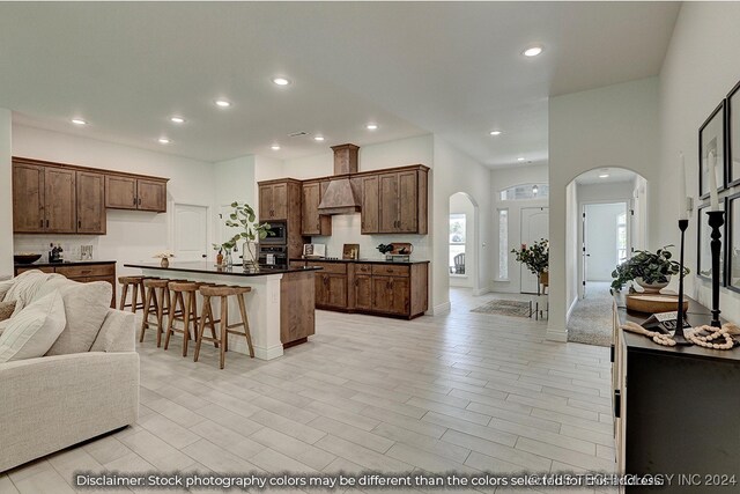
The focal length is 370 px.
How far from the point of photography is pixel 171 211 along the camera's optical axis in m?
7.64

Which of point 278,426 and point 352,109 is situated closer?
point 278,426

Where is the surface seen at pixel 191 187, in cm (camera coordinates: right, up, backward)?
(-383, 126, -804)

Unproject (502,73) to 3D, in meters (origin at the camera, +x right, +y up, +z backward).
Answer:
(1.40, 1.84, -3.97)

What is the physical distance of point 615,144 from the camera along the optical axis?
4.27 meters

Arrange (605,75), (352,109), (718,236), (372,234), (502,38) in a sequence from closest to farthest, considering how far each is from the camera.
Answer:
(718,236)
(502,38)
(605,75)
(352,109)
(372,234)

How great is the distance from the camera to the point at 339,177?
701 cm

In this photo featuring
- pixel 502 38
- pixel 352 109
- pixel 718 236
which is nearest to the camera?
pixel 718 236

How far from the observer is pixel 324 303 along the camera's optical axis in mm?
6738

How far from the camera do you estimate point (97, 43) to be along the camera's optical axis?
11.0 feet

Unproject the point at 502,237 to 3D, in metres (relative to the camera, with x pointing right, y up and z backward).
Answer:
(3.32, 0.23, -9.40)

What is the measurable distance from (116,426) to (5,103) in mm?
4869

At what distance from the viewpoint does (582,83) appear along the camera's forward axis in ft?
13.9

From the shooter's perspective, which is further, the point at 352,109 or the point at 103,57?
the point at 352,109

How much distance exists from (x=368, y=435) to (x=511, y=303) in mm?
5803

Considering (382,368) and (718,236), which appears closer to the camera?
(718,236)

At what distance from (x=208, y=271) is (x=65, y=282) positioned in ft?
4.64

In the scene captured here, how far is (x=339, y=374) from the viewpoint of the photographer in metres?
3.49

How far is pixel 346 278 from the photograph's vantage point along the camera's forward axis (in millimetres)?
6484

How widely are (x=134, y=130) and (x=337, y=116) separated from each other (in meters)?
3.35

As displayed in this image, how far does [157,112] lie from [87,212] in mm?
2403

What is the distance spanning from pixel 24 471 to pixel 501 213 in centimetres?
918

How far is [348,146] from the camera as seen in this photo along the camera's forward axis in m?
6.96
